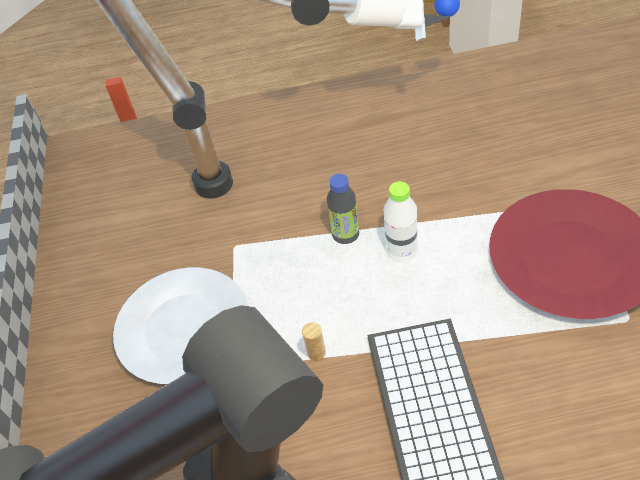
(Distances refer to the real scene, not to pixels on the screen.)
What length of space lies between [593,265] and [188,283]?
0.653 meters

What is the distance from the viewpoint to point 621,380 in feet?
3.443

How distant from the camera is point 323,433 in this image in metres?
1.049

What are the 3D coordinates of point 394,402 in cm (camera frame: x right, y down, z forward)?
(10.5, 22.9, 104.9)

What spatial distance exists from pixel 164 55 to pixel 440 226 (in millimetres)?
529

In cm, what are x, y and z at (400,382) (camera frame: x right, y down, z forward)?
(11.6, 20.4, 106.6)

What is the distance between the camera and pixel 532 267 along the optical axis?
1.184 meters

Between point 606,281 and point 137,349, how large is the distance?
737 millimetres

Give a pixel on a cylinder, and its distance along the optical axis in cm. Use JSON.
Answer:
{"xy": [314, 341], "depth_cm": 108.1}

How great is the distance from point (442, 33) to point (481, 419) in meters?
2.070

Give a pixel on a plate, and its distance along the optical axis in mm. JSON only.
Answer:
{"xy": [569, 253], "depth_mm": 1193}

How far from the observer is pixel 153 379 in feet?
3.663

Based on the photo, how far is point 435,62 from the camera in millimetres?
1545

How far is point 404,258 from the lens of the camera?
121.5 cm

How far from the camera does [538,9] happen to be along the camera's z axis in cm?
283.0

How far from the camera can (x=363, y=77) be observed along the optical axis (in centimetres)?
154.0

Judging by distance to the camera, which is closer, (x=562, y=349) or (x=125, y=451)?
(x=125, y=451)

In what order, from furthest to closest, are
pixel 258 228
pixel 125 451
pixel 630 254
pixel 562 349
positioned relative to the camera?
pixel 258 228 > pixel 630 254 > pixel 562 349 > pixel 125 451

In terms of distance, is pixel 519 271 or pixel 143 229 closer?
pixel 519 271
